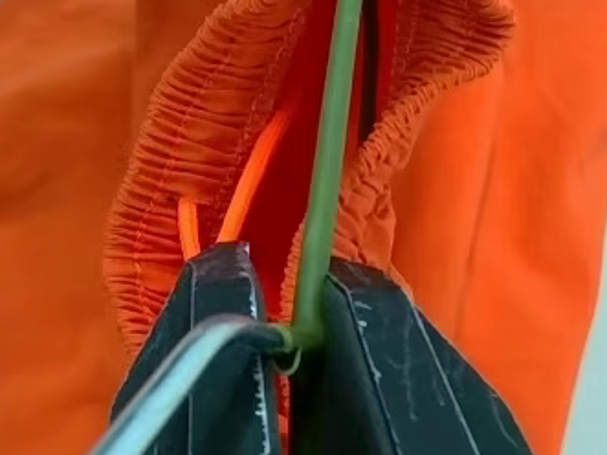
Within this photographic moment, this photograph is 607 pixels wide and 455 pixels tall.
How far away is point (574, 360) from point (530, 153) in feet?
0.22

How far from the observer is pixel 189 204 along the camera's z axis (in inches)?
4.98

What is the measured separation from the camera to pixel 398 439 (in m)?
0.06

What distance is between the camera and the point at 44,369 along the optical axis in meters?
0.21

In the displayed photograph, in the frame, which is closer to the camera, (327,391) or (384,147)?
(327,391)

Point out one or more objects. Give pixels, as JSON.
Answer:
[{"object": "thin wire hanger", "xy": [331, 134]}]

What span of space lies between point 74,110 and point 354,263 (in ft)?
0.57

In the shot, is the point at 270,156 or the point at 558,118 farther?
the point at 558,118

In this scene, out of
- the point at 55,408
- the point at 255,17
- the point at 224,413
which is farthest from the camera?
the point at 55,408

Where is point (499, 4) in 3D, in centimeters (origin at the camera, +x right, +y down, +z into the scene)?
(3.2, -3.6, 12.2)

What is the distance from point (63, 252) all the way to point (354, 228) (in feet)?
0.45

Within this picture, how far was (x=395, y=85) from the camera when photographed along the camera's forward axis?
12.6 centimetres

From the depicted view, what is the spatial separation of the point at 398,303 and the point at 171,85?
0.06 meters

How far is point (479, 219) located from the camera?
225 mm

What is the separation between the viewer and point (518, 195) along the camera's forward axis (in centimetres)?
23.3

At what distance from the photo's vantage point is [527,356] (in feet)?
0.69

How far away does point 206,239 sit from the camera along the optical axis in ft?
0.42

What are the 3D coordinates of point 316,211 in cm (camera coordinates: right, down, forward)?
(0.1, -0.2, 9.4)
